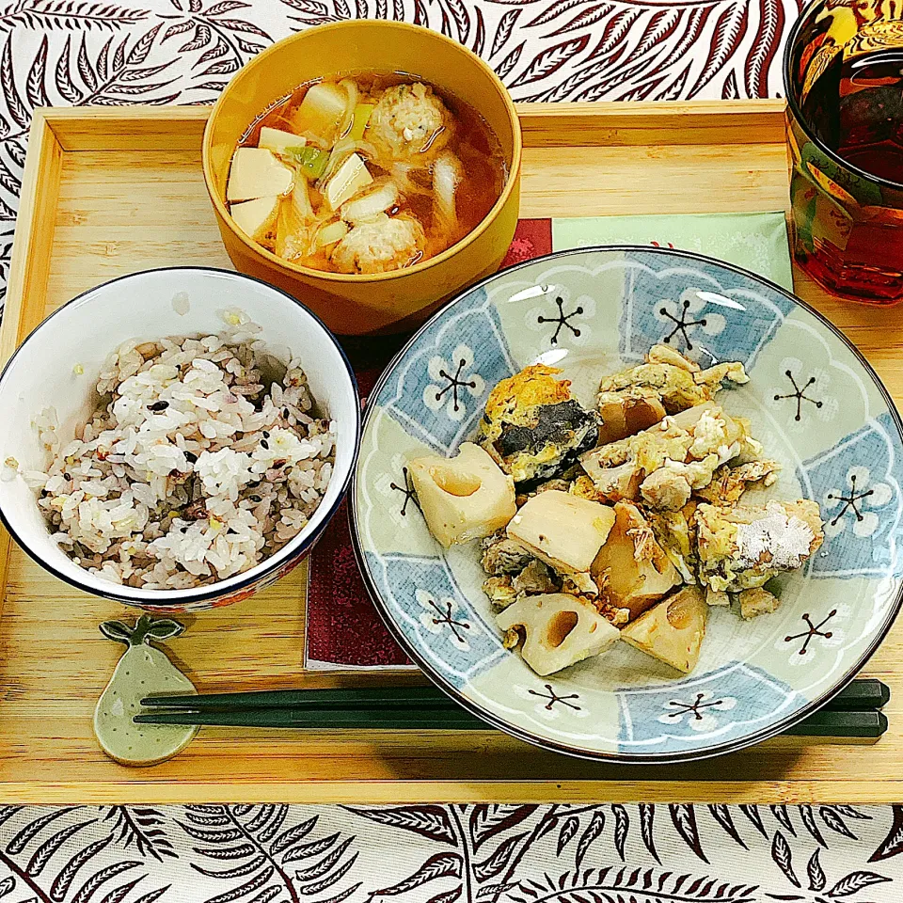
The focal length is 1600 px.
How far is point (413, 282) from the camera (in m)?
0.488
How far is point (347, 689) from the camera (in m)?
0.484
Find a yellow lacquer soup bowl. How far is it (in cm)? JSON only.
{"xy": [364, 56], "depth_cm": 52.0}
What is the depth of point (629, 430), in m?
0.498
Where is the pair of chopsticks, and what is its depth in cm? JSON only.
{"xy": [445, 712], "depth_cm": 47.4}
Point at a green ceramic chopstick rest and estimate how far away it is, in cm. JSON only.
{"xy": [134, 689], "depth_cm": 49.0}
